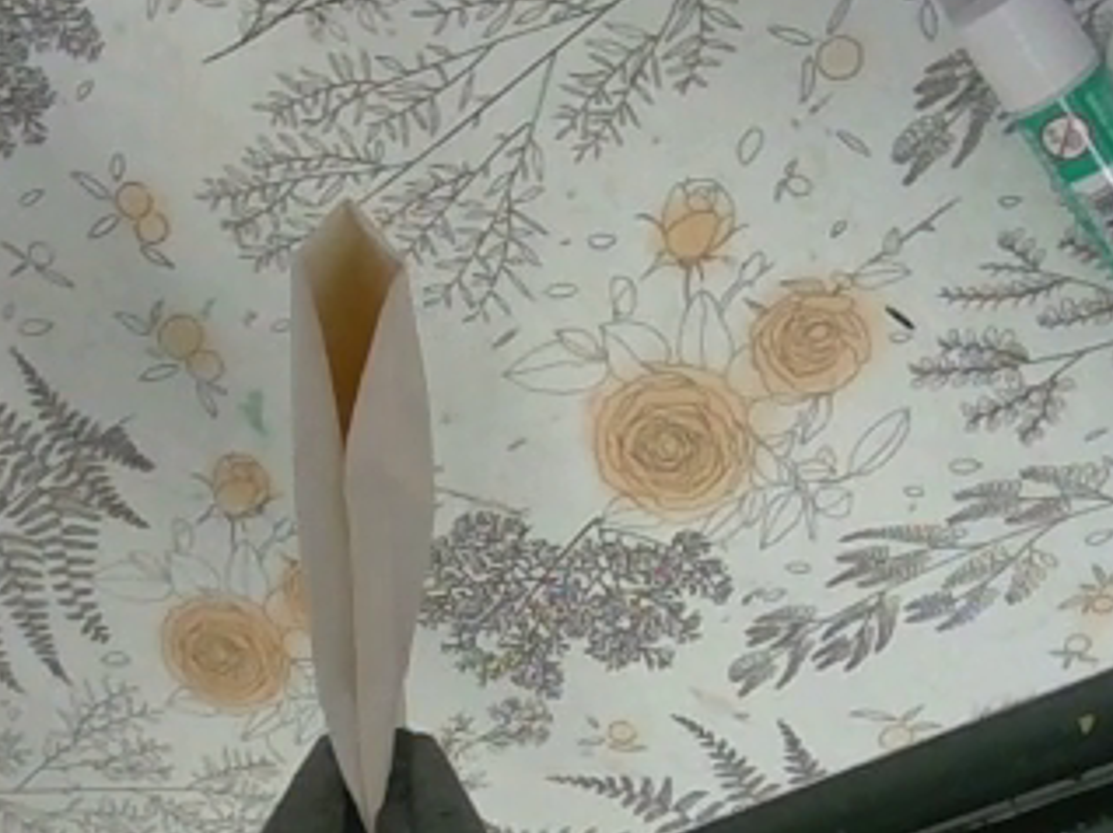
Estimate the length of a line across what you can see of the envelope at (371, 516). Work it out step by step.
Real span ≈ 1.3 cm
Edge pixels: (299, 519), (432, 515)
Span in pixels = √((432 − 299)² + (519 − 515)²) = 133 px
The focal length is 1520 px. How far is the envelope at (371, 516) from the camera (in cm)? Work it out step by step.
Depth = focal length × real span ÷ span in pixels = 1520 × 1.3 ÷ 133 = 14.9 cm
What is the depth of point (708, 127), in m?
0.34
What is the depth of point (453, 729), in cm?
43.9
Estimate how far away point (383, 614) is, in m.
0.14
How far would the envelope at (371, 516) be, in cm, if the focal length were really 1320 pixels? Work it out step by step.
Depth = focal length × real span ÷ span in pixels = 1320 × 1.3 ÷ 133 = 12.9 cm
